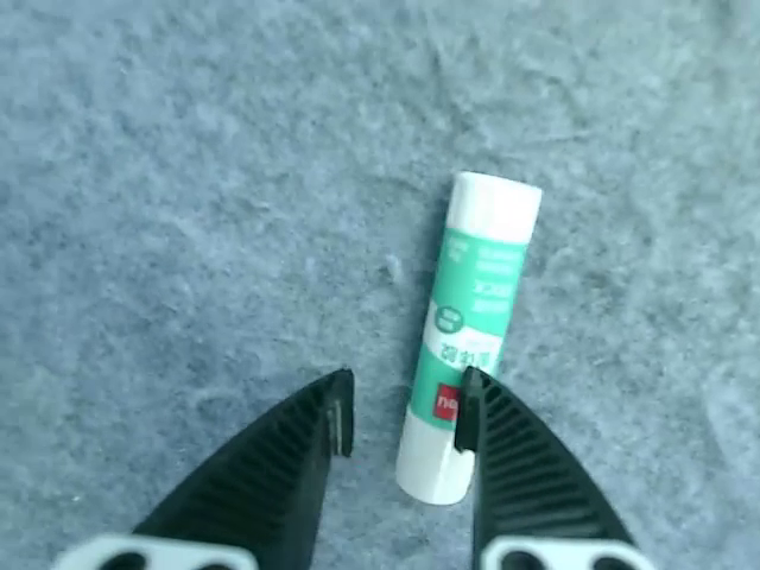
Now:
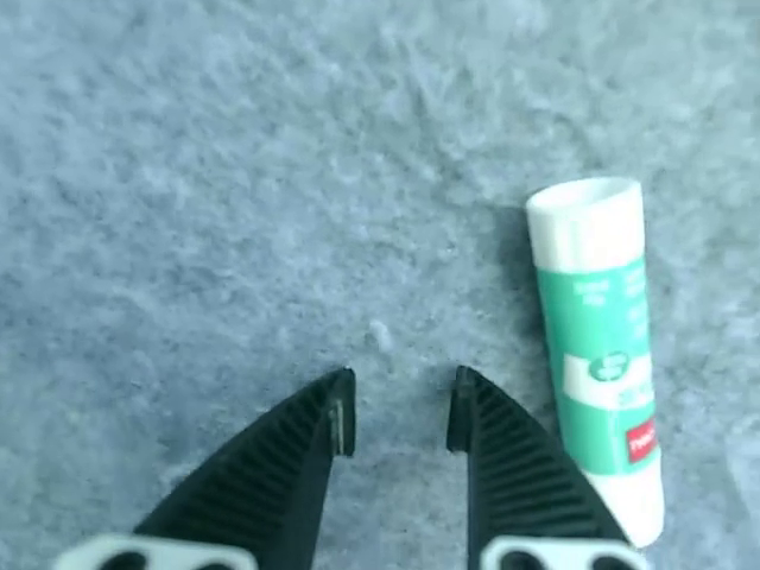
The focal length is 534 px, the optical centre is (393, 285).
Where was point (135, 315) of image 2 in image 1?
[178, 242]
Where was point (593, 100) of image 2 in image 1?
[579, 66]
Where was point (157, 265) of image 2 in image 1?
[203, 195]
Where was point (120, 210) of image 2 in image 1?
[174, 144]
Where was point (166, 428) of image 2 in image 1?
[196, 354]
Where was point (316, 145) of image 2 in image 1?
[347, 94]
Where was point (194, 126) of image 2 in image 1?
[244, 72]
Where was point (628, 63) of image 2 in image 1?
[610, 36]
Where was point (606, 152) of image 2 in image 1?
[590, 112]
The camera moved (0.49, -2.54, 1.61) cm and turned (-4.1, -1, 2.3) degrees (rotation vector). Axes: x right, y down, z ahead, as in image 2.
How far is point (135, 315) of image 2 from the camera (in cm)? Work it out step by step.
Same point in image 1: (178, 242)
Lens distortion: small
Without the rotation = (178, 242) rotated by (4.1, 1, -2.3) degrees = (185, 212)
Shift in y = 212 - 315 = -103 px
Pixels from centre = 212 - 285 = -73 px
Depth = (focal length * move down - pixels from centre * move ahead) / shift = (534 * (-2.54) - (-73) * 1.61) / (-103) = (-1356.36 - (-117.53)) / (-103) = -1238.83 / (-103) = 12.0 cm
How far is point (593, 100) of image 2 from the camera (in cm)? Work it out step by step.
Same point in image 1: (579, 66)
Lens distortion: small
Without the rotation = (579, 66) rotated by (4.1, 1, -2.3) degrees = (586, 10)
Shift in y = 10 - 100 = -90 px
Pixels from centre = 10 - 285 = -275 px
Depth = (focal length * move down - pixels from centre * move ahead) / shift = (534 * (-2.54) - (-275) * 1.61) / (-90) = (-1356.36 - (-442.75)) / (-90) = -913.61 / (-90) = 10.2 cm
